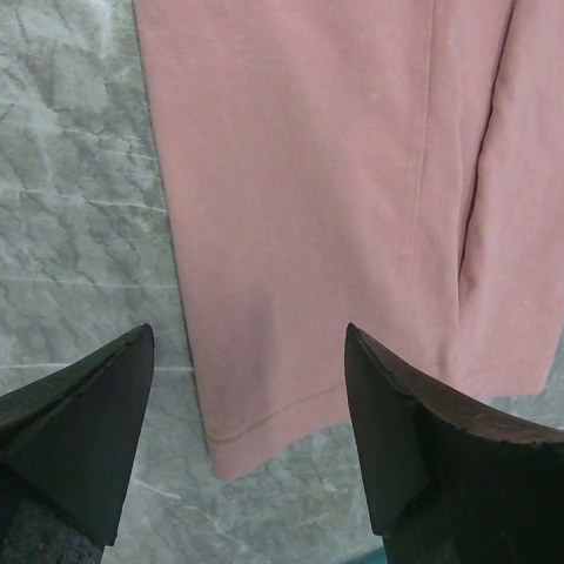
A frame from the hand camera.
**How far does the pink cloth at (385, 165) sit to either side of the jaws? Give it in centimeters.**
right 6.0 centimeters

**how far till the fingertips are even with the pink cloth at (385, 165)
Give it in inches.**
approximately 3.6 inches

